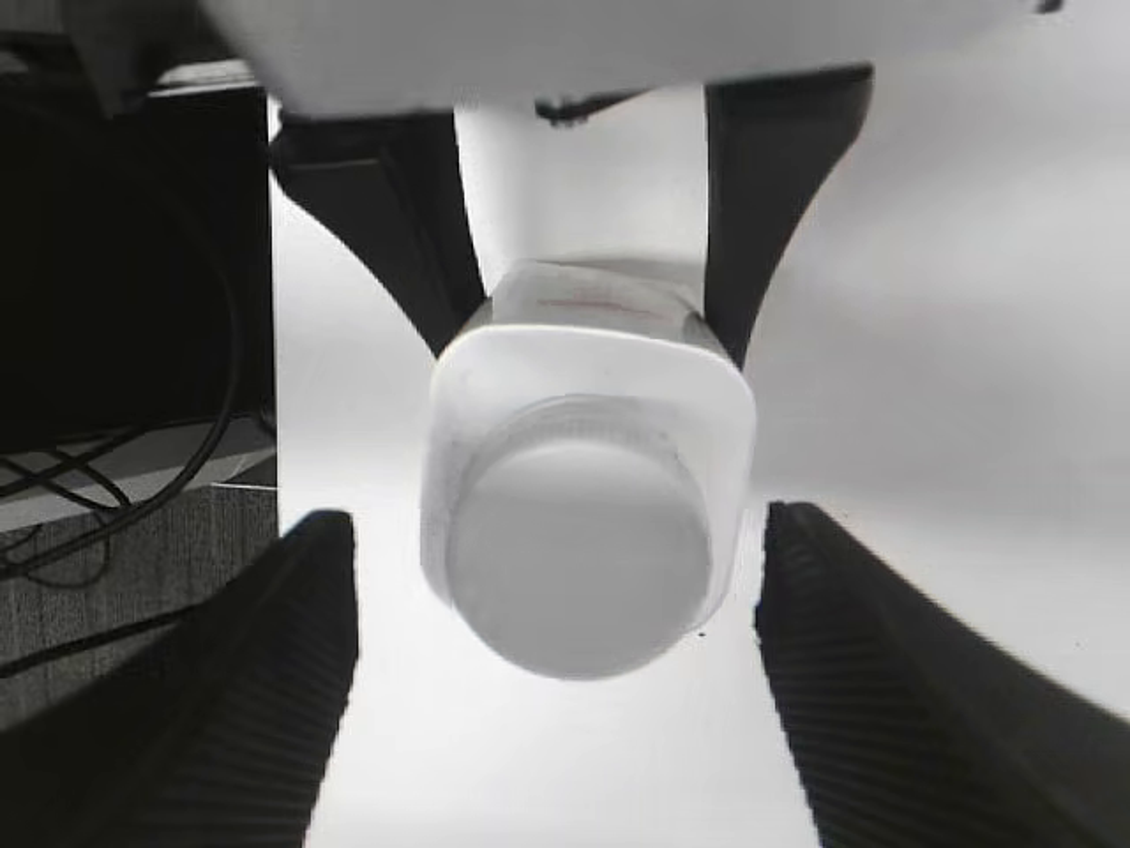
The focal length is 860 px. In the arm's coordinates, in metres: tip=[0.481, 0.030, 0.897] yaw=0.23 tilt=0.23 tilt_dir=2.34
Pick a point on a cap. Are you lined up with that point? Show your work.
Cap: at (574, 555)
Where the gripper would land: (562, 566)
Error right in the image ≈ 0.002 m
Error up in the image ≈ 0.001 m
Image right, in the arm's axes = (cos(yaw), sin(yaw)) = (cos(0.23), sin(0.23)) = (0.974, 0.228)
Image up, in the arm's axes = (-sin(yaw), cos(yaw)) = (-0.228, 0.974)
Move = error right * image right + error up * image up = 0.002 * (0.974, 0.228) + 0.001 * (-0.228, 0.974) = (0.002, 0.001) m
New position = tip + move = (0.481, 0.030) + (0.002, 0.001) = (0.483, 0.031) m
Length of the move = sqrt(0.002^2 + 0.001^2) = 0.002 m
Lined up (within 0.02 m)? 0.002 < 0.02, so yes
